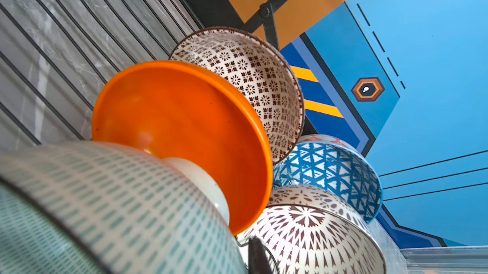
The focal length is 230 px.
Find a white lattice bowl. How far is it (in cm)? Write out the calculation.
Position in the image: (227, 50)
Opposite edges: (200, 30), (301, 133)
Size in the image = sqrt((301 - 200)^2 + (133 - 30)^2) = 144 px
Real size: about 10.0 cm
Distance = focal length * real size / size in the image = 230 * 10.0 / 144 = 16.0 cm
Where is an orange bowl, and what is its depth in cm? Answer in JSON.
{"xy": [169, 109], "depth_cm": 13.3}
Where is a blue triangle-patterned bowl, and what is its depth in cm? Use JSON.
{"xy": [323, 163], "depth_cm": 27.0}
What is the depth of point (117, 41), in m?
0.203
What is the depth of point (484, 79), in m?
0.309
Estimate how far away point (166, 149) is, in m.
0.149
